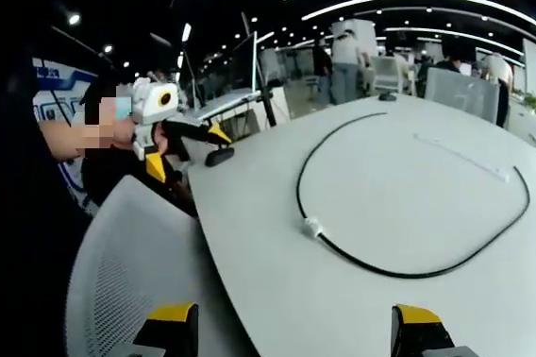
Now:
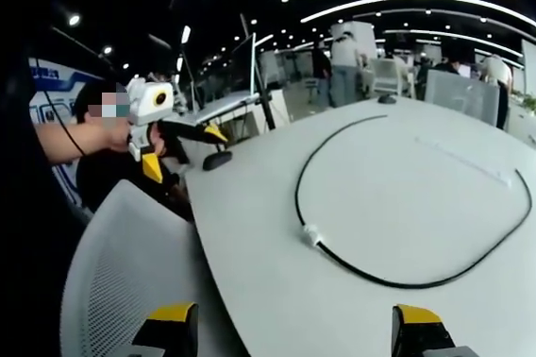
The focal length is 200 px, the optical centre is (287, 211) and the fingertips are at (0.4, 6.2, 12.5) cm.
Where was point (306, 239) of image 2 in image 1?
[307, 231]
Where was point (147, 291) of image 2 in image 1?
[151, 286]
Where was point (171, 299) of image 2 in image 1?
[174, 295]
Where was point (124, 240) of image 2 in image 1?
[127, 237]
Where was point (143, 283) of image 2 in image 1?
[148, 278]
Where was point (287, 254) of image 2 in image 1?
[289, 246]
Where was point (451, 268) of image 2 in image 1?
[449, 259]
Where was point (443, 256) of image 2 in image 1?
[440, 248]
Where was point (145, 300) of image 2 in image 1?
[150, 295]
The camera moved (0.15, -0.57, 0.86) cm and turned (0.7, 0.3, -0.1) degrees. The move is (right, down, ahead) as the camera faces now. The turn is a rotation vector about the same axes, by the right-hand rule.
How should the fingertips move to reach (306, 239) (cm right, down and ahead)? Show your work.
Same point in image 1: (307, 231)
Lens distortion: small
Without the rotation = (307, 231) rotated by (-0.7, -0.3, 0.1) degrees = (306, 233)
Disparity in y = 233 - 239 = -6 px, too small to triangulate
Depth ≈ 28.1 cm
Right of the camera = (x - centre x) × depth / focal length = (306 - 287) × 28.1 / 200 = 2.7 cm
Down from the camera = (y - centre y) × depth / focal length = (239 - 211) × 28.1 / 200 = 3.9 cm
From the fingertips = (right, down, depth) - fingertips = (2.7, 3.9, 28.1) - (0.4, 6.2, 12.5) = (2.3, -2.3, 15.6) cm
Between the fingers? no
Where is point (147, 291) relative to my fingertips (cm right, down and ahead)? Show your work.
Same point in image 1: (151, 286)
Lens distortion: too large to triangulate
Depth ≈ 19.7 cm
Right of the camera ≈ -18.1 cm
Down from the camera ≈ 10.3 cm
From the fingertips = (right, down, depth) - fingertips = (-18.1, 10.3, 19.7) - (0.4, 6.2, 12.5) = (-18.5, 4.1, 7.2) cm
Between the fingers? no
